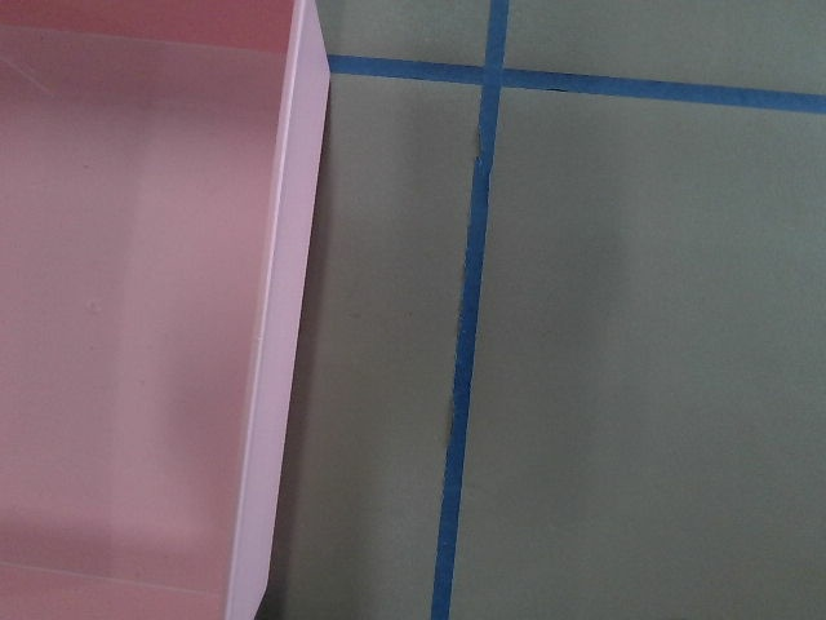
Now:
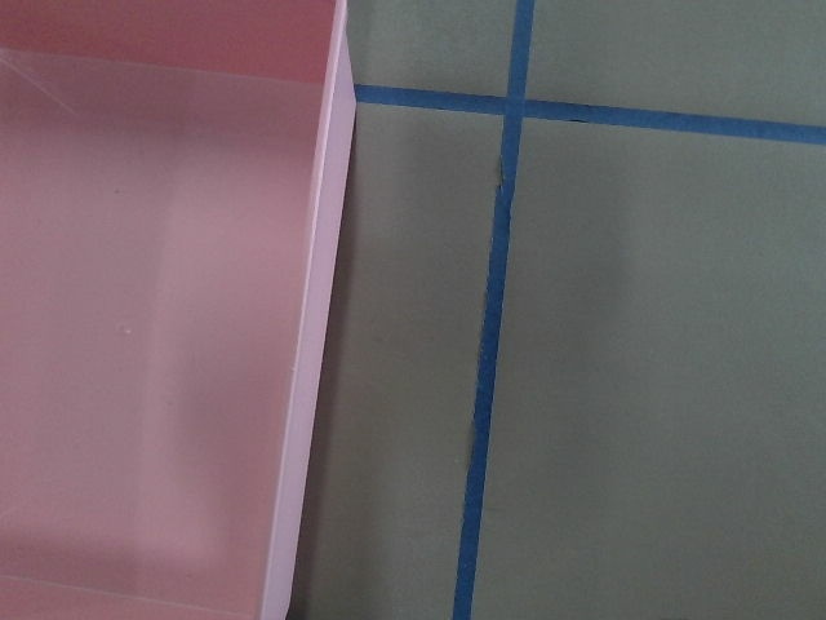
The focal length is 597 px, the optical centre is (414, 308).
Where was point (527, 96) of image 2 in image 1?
[505, 65]
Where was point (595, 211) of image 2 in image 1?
[575, 182]
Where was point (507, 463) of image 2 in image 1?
[487, 439]
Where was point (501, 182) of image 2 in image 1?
[479, 154]
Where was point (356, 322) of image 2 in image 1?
[333, 298]
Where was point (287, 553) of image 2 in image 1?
[262, 531]
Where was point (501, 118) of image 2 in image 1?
[479, 87]
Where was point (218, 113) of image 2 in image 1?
[189, 84]
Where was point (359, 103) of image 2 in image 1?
[333, 74]
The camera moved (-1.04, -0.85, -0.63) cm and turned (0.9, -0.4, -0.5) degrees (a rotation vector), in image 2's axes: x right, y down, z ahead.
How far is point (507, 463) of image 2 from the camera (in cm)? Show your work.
Match in image 1: (487, 439)
Lens distortion: small
With the camera's turn undone = (487, 439) rotated by (-0.9, 0.4, 0.5) degrees = (490, 450)
Disparity in x = 490 - 507 = -17 px
Pixels from centre = 490 - 414 = 76 px
Depth = (focal length * move right - pixels from centre * move ahead) / disparity = (597 * (-1.04) - 76 * (-0.63)) / (-17) = (-620.88 - (-47.88)) / (-17) = -573 / (-17) = 33.7 cm
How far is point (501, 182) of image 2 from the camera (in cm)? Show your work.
Match in image 1: (479, 154)
Lens distortion: small
With the camera's turn undone = (479, 154) rotated by (-0.9, 0.4, 0.5) degrees = (484, 164)
Disparity in y = 164 - 182 = -18 px
Pixels from centre = 164 - 308 = -144 px
Depth = (focal length * move down - pixels from centre * move ahead) / disparity = (597 * (-0.85) - (-144) * (-0.63)) / (-18) = (-507.45 - 90.72) / (-18) = -598.17 / (-18) = 33.2 cm
